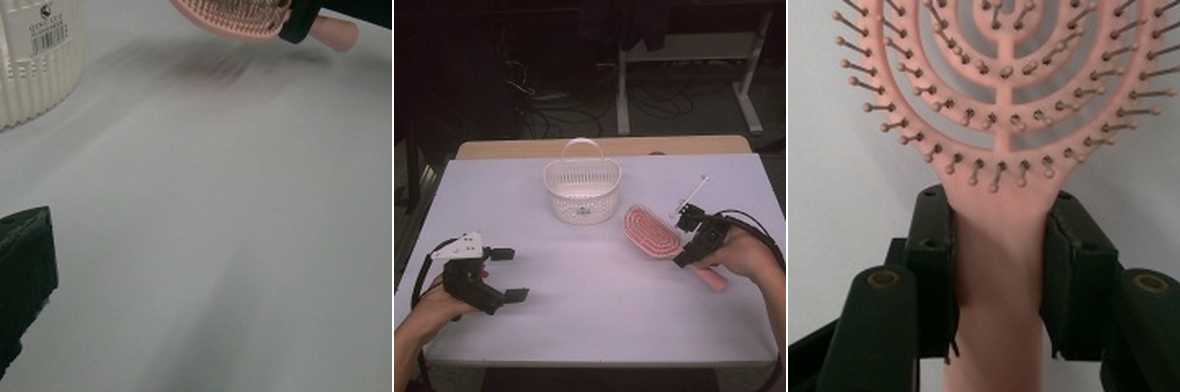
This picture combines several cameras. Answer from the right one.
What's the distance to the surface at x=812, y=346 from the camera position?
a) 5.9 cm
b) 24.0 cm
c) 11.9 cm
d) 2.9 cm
a
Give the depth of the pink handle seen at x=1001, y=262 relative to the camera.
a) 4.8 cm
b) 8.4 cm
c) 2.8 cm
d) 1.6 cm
b
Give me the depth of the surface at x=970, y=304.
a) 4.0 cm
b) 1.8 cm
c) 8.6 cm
c
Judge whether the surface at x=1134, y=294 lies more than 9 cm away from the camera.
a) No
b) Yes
a
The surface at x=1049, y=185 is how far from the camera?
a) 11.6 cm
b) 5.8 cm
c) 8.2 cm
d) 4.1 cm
c
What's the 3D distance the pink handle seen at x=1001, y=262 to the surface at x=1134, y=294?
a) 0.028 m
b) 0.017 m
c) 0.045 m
a
